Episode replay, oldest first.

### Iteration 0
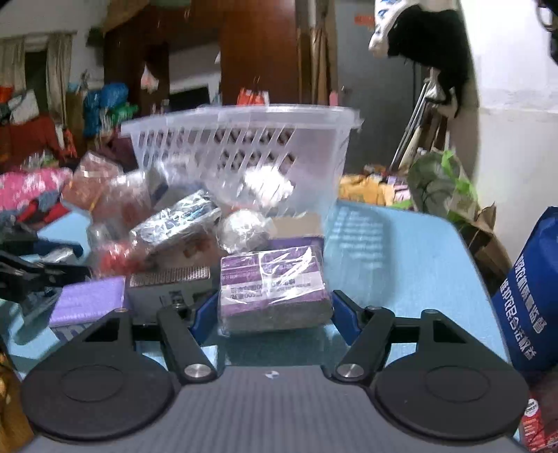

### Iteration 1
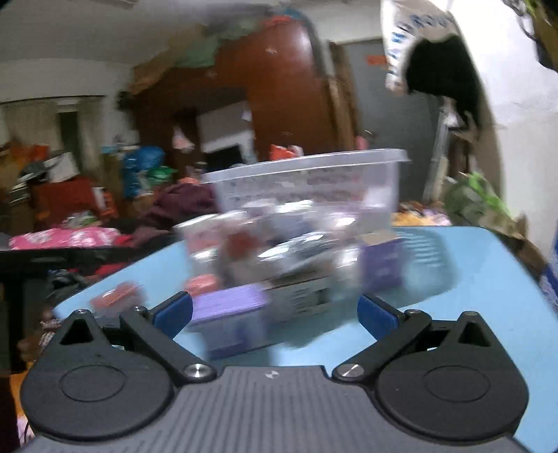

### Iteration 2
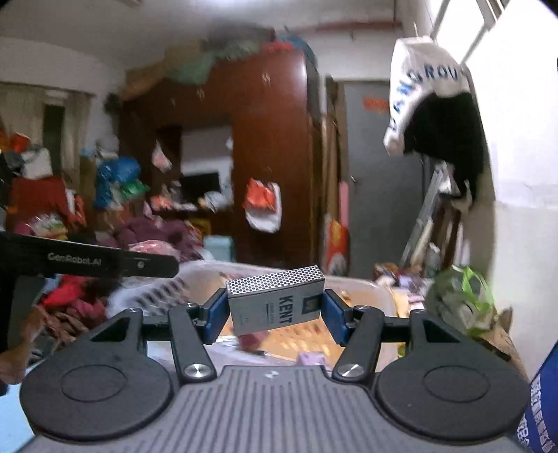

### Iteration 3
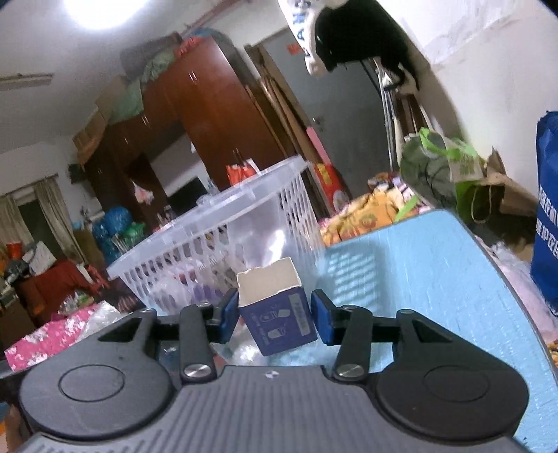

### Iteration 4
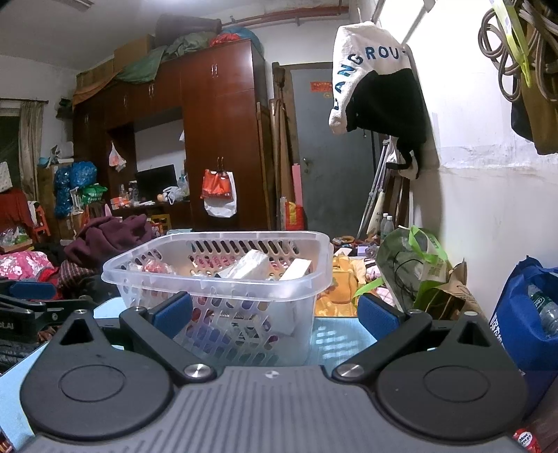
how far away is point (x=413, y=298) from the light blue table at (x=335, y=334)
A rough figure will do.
That's roughly 0.66 m.
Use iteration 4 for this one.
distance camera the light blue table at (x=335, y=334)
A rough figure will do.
Its depth is about 0.34 m.
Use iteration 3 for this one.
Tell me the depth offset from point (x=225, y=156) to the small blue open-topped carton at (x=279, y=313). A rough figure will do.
Around -2.35 m, I think.
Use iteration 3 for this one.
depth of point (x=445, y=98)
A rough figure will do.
It's 0.80 m away.
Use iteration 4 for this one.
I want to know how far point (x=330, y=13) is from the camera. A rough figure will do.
I'd estimate 2.18 m.
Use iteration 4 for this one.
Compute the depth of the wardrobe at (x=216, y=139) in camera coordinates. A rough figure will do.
Estimated at 2.37 m.
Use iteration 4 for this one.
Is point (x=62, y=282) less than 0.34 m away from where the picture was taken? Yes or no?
no
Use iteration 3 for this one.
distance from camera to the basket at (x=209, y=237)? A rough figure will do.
Maybe 0.24 m.
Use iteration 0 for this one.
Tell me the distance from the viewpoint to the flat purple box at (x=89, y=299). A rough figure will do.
Its depth is about 0.12 m.
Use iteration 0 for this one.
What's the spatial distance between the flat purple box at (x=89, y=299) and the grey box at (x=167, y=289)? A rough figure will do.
That's roughly 0.05 m.
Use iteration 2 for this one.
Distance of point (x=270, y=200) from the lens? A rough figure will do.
About 2.38 m from the camera.
